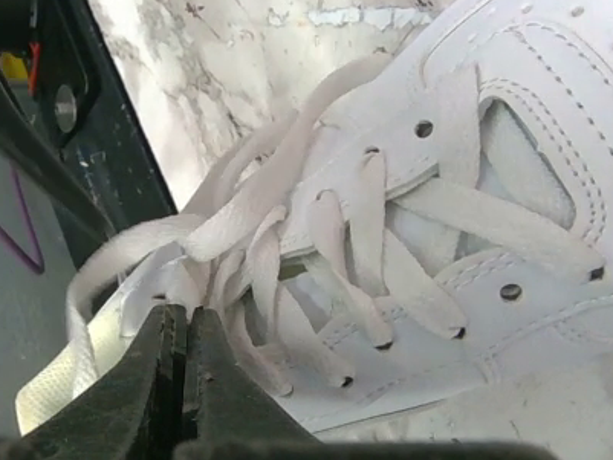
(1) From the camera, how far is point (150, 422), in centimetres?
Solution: 8.1
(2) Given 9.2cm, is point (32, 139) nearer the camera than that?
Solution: no
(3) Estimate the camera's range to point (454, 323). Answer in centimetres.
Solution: 13.1
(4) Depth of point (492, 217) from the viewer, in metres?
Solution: 0.126
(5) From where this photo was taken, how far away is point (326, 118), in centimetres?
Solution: 17.5
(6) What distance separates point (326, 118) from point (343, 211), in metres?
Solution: 0.039
